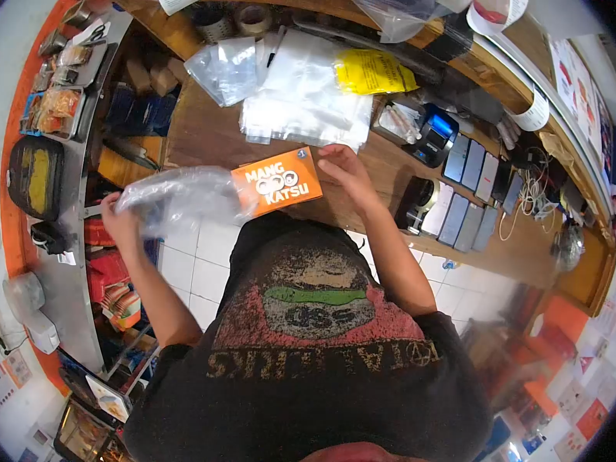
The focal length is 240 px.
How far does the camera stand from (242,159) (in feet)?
1.984

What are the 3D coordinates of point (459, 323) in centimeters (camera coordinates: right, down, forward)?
(153.2, 93.3, 190.5)

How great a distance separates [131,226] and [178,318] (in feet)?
0.642

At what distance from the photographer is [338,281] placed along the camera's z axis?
0.309m

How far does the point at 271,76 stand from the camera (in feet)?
1.659

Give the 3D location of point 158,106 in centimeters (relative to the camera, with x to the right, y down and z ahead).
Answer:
(-84.6, -70.8, 102.5)

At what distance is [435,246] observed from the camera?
0.684m

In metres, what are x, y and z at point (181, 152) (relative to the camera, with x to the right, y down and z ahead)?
(-0.356, -0.223, 0.581)

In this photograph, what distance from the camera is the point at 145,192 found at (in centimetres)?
38.0

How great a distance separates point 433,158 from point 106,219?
2.655 feet

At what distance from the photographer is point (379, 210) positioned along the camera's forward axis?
0.402 metres

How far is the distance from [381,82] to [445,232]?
19.14 inches

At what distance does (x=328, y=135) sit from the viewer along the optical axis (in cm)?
58.8

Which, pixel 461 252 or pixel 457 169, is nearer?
pixel 457 169

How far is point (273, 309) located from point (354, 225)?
0.452m

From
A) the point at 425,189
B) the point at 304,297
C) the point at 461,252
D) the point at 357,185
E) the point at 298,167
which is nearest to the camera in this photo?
the point at 304,297

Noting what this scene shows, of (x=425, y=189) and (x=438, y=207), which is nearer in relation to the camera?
(x=425, y=189)

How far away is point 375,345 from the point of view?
21.1cm

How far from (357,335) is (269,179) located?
365 mm

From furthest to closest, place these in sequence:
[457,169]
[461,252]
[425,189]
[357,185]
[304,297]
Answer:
[461,252] → [457,169] → [425,189] → [357,185] → [304,297]

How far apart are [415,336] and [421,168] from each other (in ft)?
1.727

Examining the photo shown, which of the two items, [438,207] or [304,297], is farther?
[438,207]

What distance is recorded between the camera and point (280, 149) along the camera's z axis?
600 millimetres
